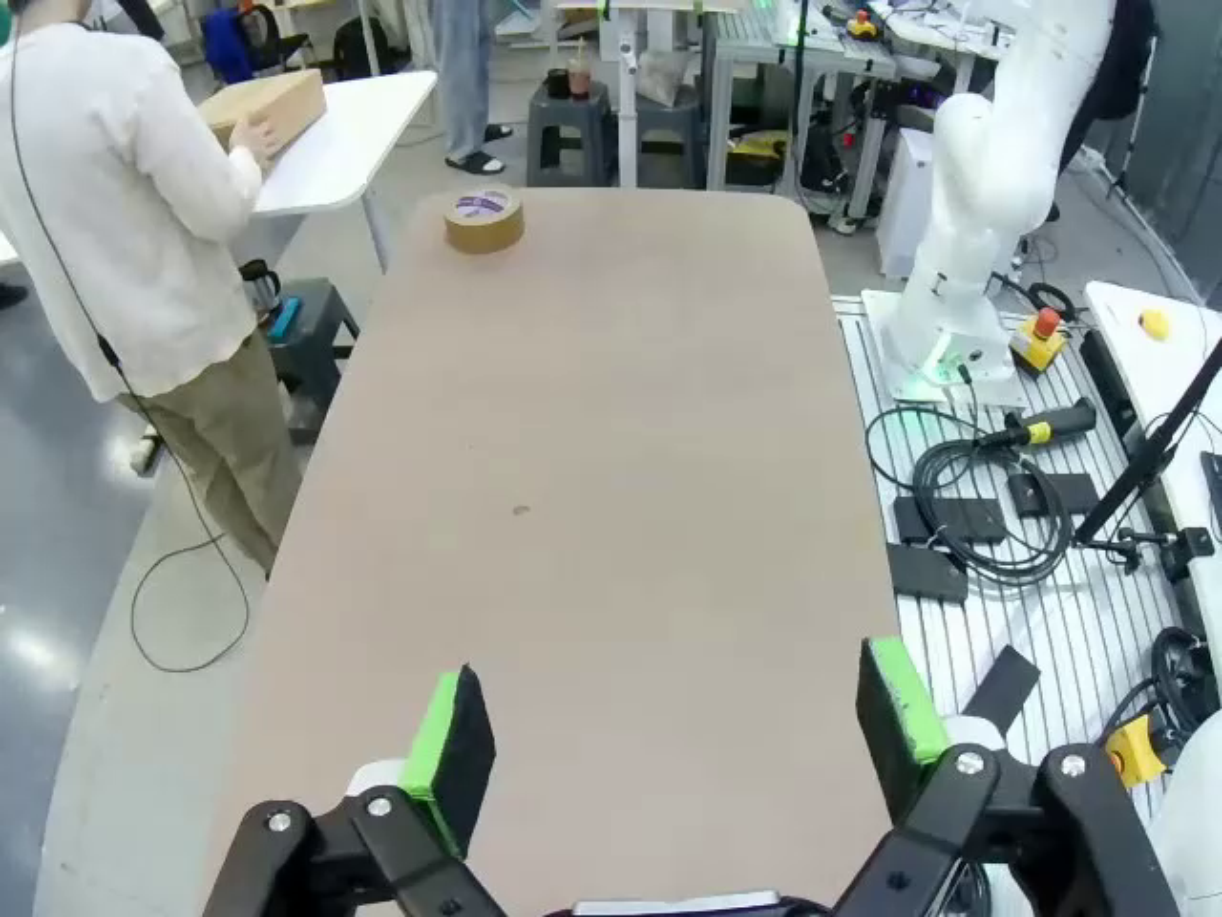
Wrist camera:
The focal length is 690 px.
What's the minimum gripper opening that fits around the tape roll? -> Looks like 10.8 cm.
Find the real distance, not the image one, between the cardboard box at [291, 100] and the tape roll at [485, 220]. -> The distance is about 68.3 cm.
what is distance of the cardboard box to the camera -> The cardboard box sits about 116.3 cm away.
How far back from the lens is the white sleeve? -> The depth is 75.8 cm.
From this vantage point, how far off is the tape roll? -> About 88.7 cm.
